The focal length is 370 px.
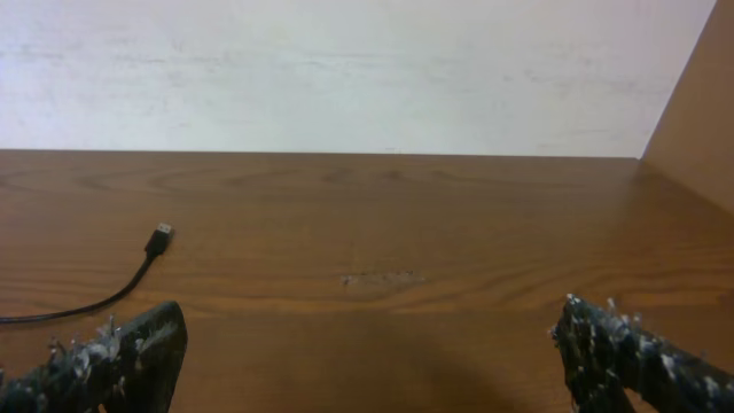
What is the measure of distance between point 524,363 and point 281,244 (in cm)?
25.0

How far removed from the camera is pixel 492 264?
0.383 metres

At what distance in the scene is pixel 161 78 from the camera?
0.526 meters

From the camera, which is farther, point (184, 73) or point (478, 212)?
point (184, 73)

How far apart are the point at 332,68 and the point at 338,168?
144 mm

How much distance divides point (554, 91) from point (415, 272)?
0.415 m

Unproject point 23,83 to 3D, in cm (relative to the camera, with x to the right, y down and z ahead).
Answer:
(-47.6, -17.0, 51.6)

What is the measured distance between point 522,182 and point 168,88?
53.3 cm

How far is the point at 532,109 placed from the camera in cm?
59.8

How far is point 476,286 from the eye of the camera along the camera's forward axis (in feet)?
1.158

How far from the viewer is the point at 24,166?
0.516 metres

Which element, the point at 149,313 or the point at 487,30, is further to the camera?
the point at 487,30

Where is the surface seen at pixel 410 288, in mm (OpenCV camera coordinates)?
(43, 78, 347)

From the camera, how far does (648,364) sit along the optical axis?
6.6 cm

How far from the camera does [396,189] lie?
0.509 metres

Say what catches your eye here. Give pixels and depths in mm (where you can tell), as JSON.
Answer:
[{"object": "white wall", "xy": [344, 68], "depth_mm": 539}, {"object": "black cable", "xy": [92, 308]}, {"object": "tabletop", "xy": [458, 218], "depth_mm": 454}, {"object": "plug", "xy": [158, 239], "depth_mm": 378}, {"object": "brown panel", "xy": [700, 103], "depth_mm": 561}]

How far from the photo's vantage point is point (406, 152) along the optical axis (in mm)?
614

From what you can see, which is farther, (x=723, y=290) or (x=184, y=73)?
(x=184, y=73)
